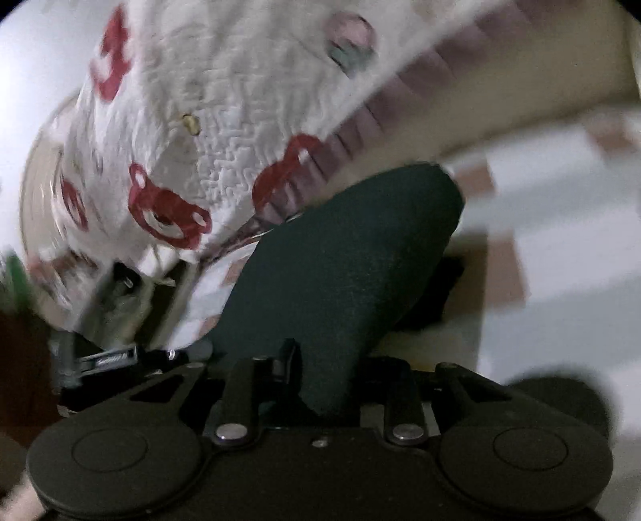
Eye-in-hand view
> Which one is closer to the lens, pixel (315, 25) or pixel (505, 256), in this image?
A. pixel (505, 256)
B. pixel (315, 25)
A. pixel (505, 256)
> So how far away from us is the checked rug @ (561, 249) in this picture?
A. 25.6 cm
B. 17.6 cm
B. 17.6 cm
> Looking at this photo, what's the depth of pixel (132, 215)?
A. 112.7 cm
B. 62.4 cm
B. 62.4 cm
> how about pixel (254, 415), is it farther than 16 cm from the camera
A. No
B. Yes
A. No
> Looking at this photo, would you say pixel (548, 369) is nearer to the camera than pixel (468, 153)?
A. No
B. Yes
B. Yes
> What's the depth to pixel (106, 231)?
A. 167.7 cm
B. 110.0 cm
C. 72.2 cm
C. 72.2 cm
